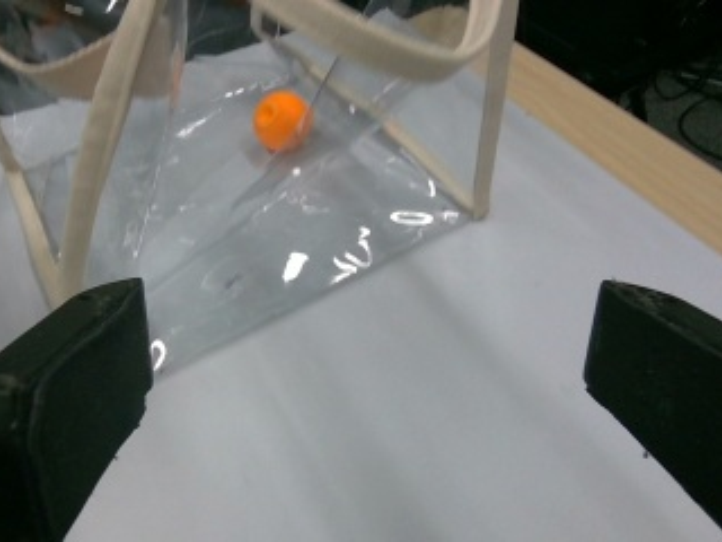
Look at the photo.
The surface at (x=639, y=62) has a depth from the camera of 57.9in.
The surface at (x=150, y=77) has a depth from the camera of 6.0in.
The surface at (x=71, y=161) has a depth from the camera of 13.1in.
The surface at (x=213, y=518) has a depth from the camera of 8.1in.
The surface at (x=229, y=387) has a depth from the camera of 9.5in.
